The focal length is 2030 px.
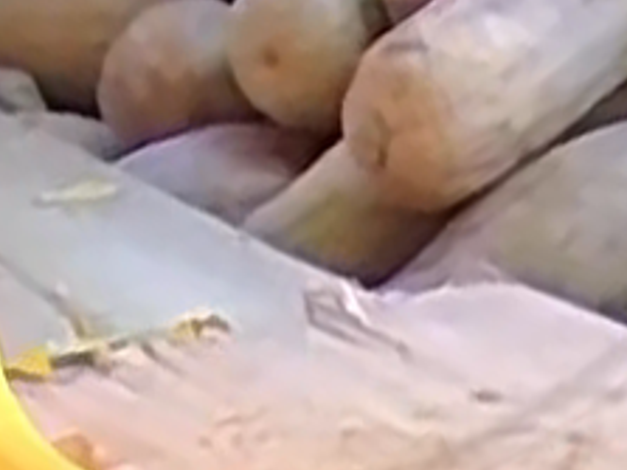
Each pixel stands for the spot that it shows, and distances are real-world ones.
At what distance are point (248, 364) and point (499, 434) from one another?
0.127 metres

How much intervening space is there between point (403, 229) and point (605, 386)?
0.355m

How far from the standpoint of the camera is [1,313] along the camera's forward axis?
0.973 meters

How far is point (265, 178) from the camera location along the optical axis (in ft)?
4.360

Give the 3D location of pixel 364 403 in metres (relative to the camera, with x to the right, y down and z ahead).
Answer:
(0.021, 0.068, 0.827)

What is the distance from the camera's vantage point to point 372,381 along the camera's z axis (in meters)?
0.850

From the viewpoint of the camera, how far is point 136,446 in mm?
794

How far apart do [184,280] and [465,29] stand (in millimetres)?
228

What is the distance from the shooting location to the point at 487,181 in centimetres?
112.7

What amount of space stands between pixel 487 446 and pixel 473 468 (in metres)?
0.020

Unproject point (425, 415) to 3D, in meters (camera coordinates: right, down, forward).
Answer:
(0.045, 0.071, 0.812)

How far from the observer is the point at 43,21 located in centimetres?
192.1

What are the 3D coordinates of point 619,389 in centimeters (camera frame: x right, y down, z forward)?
(12.5, 6.3, 83.0)

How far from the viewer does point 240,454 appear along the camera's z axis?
79.1 cm

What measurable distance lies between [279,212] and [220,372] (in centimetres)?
31.9

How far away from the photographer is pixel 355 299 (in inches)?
36.33

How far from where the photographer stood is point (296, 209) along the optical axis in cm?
116.9
